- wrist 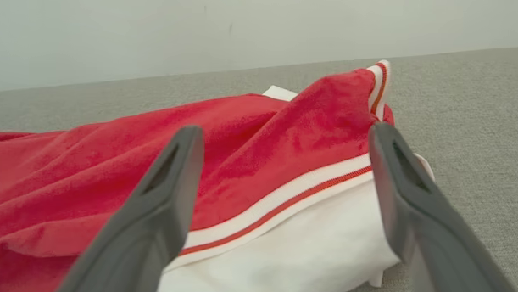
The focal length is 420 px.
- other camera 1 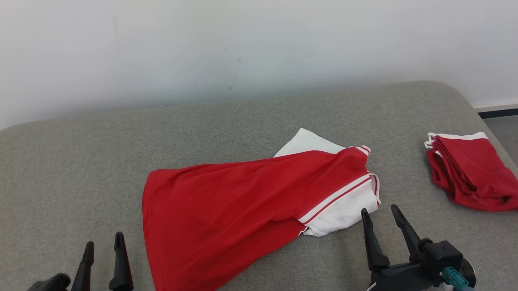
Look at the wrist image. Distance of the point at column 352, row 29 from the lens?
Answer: 62 cm
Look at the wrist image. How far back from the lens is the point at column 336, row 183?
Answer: 22 cm
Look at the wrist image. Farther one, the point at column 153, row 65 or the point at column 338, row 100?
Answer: the point at column 153, row 65
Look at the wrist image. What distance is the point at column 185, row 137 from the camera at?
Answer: 11 cm
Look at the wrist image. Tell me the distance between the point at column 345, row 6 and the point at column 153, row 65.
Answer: 33 cm
